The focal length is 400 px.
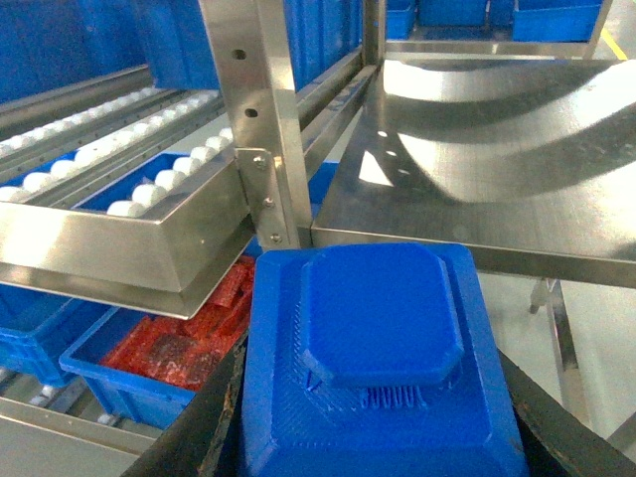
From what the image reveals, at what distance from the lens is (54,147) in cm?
60.3

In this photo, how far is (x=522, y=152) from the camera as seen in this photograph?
0.58 meters

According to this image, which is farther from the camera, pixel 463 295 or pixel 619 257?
pixel 619 257

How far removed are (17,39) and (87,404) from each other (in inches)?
26.78

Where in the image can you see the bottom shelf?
(71, 437)

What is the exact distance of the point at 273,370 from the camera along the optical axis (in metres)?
0.07

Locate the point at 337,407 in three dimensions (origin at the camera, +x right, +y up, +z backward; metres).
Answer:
(0.002, -0.025, -0.063)

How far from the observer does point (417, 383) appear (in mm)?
63

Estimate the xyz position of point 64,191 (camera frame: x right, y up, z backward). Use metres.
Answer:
(-0.303, 0.066, -0.458)

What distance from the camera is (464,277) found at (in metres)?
0.08

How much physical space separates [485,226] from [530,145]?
0.22 metres

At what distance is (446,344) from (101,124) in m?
0.77

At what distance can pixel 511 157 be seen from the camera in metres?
0.58

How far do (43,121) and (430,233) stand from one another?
680mm

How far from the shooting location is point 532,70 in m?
0.83

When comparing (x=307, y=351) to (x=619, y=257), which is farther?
(x=619, y=257)

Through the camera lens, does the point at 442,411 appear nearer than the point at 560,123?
Yes

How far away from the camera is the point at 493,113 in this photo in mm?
691
